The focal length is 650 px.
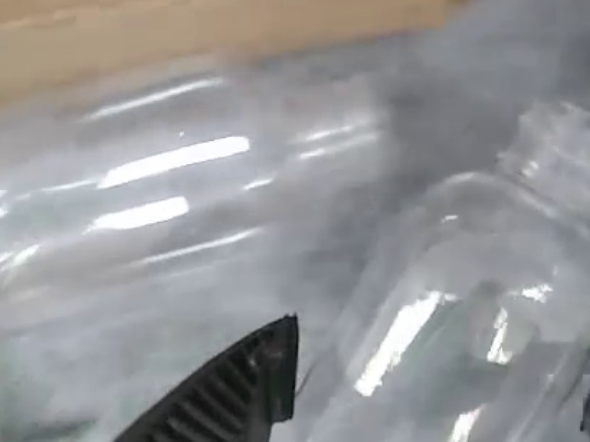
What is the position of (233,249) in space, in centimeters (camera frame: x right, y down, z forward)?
(-1.3, 0.6, 14.4)

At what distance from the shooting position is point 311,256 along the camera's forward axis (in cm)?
14.0

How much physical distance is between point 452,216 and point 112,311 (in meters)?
0.079

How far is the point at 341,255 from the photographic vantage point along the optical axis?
138 millimetres

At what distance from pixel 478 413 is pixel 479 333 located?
18 millimetres

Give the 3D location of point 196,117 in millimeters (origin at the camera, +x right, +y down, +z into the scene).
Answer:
(-21, -22, 141)

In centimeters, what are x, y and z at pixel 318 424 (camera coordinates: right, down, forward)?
(0.5, 4.5, 14.3)

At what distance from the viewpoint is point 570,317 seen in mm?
125

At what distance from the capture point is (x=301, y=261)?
0.462 ft

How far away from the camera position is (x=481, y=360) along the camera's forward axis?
0.430 feet

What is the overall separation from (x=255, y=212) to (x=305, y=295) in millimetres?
21

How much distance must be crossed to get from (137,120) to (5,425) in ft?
0.262

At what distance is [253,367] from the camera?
0.381 feet

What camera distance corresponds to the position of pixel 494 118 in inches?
5.03

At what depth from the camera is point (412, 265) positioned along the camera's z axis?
0.439 feet

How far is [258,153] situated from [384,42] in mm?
35

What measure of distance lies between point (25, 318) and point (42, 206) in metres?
0.027

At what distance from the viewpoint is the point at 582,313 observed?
0.125 meters
